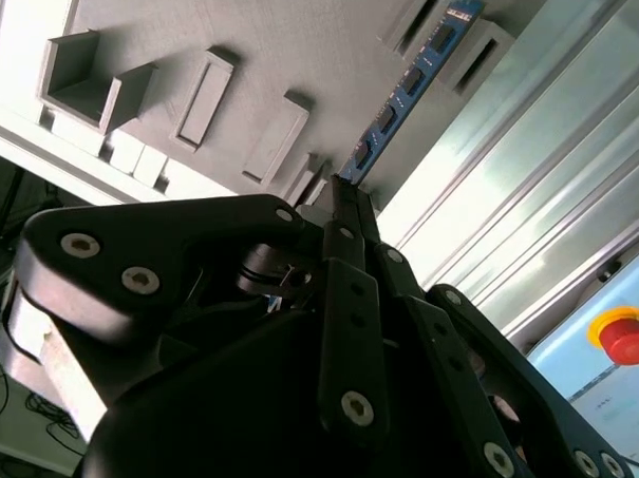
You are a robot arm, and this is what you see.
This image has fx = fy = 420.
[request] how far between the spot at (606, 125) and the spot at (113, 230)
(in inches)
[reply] roughly 10.6 in
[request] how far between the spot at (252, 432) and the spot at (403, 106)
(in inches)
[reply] roughly 5.2 in
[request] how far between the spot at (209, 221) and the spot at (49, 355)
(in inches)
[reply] roughly 1.6 in
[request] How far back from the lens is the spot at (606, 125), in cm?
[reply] roughly 24.1 cm
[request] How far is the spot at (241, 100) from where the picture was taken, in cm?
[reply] roughly 24.1 cm
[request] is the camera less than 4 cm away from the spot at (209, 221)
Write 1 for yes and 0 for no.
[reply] 0
